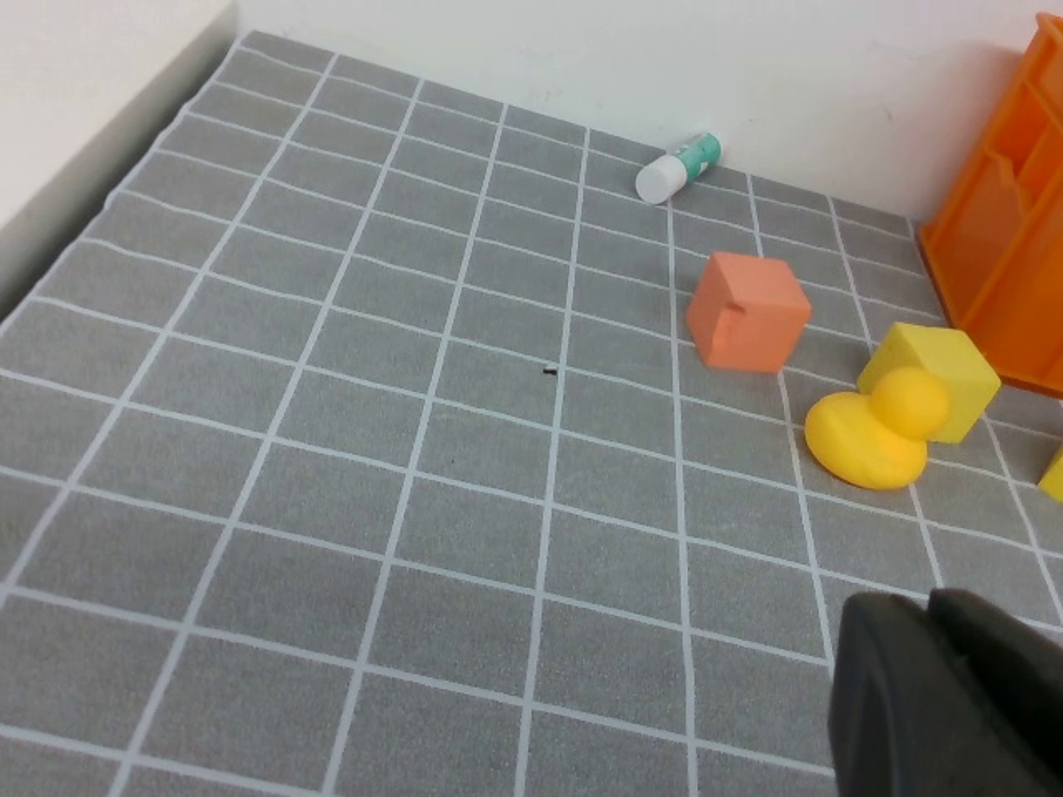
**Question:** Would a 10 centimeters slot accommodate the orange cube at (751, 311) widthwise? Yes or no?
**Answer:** Yes

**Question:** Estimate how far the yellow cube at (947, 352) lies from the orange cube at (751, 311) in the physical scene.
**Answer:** Roughly 8.0 centimeters.

